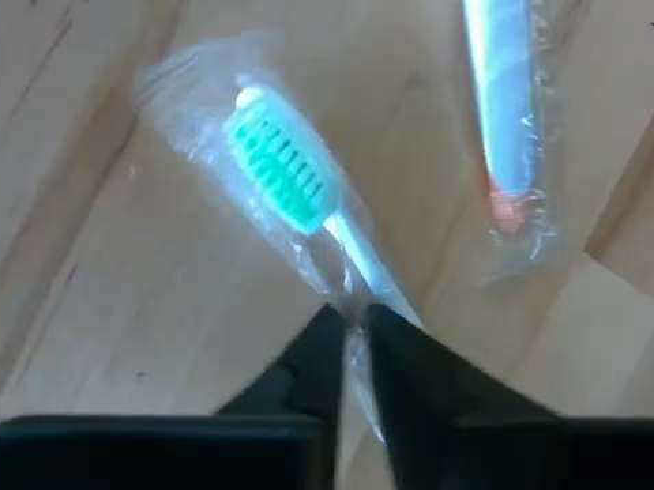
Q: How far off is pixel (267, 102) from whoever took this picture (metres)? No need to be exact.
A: 0.08 metres
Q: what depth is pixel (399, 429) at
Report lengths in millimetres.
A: 77 millimetres
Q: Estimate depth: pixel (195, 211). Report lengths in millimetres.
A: 78 millimetres
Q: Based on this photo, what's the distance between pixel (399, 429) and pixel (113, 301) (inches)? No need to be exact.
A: 2 inches
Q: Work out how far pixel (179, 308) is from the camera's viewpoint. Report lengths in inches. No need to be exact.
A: 3 inches
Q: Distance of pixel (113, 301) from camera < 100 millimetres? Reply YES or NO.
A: YES
